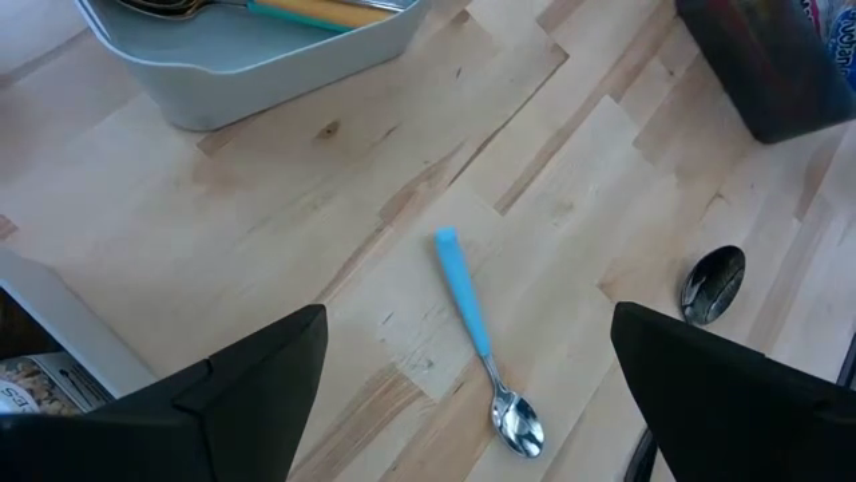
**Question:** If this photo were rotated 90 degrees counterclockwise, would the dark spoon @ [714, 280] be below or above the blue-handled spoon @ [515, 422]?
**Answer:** above

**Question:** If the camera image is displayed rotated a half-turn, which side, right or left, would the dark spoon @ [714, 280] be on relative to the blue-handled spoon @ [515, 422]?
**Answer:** left

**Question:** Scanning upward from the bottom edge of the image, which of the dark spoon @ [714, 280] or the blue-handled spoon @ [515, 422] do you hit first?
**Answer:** the blue-handled spoon

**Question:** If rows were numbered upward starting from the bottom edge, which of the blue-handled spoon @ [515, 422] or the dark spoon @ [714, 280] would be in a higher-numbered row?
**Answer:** the dark spoon

